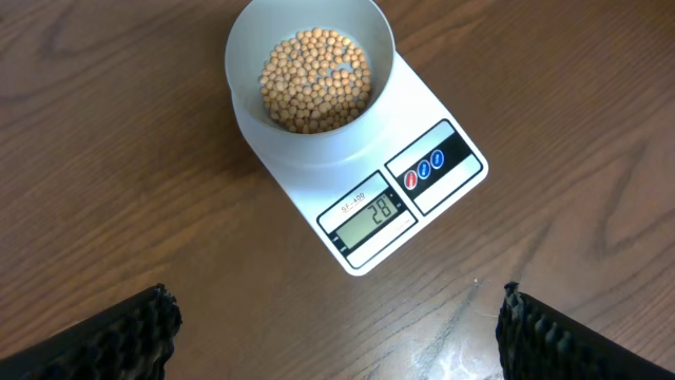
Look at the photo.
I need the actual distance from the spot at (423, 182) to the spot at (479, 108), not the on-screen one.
Close to 3.7 in.
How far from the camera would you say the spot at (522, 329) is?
I'd say 3.4 in.
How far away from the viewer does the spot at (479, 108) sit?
It's about 12.3 in away.
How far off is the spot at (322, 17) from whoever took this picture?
Somewhere near 10.8 in.
